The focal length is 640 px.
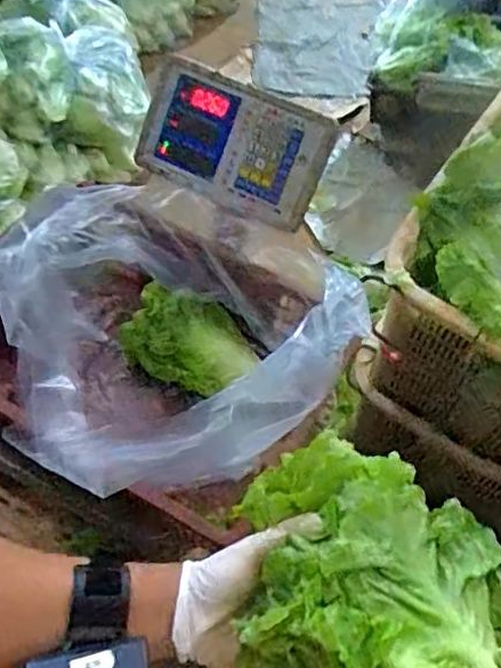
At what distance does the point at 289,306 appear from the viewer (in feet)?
2.76

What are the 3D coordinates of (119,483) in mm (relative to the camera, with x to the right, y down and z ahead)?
(-121, 138, 601)

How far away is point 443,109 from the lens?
1759mm

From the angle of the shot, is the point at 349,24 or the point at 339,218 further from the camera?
the point at 349,24

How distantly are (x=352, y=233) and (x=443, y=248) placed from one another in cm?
104.7

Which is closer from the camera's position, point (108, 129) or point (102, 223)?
point (102, 223)

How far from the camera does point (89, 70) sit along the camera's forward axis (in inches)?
67.80

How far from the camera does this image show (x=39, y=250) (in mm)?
647

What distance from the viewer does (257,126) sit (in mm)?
794

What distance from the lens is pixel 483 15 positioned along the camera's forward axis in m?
1.96

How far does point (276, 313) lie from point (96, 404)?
268 millimetres

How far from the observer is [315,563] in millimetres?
381

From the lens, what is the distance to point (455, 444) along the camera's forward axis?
1.14 m

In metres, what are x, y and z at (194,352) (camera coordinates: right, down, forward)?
(-0.071, 0.023, 0.821)

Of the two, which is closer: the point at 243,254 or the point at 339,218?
the point at 243,254

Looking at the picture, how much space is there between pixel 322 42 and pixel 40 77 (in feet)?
3.69

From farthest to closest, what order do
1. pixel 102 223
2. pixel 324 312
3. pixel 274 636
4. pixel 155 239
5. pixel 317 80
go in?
pixel 317 80 → pixel 155 239 → pixel 102 223 → pixel 324 312 → pixel 274 636

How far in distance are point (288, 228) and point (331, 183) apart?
1.19 meters

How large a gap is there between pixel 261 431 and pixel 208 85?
44.9cm

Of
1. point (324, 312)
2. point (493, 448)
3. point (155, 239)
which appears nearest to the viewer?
point (324, 312)

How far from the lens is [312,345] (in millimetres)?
618

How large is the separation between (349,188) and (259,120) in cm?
117.3

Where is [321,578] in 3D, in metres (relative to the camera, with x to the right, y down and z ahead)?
(0.042, 0.142, 0.374)
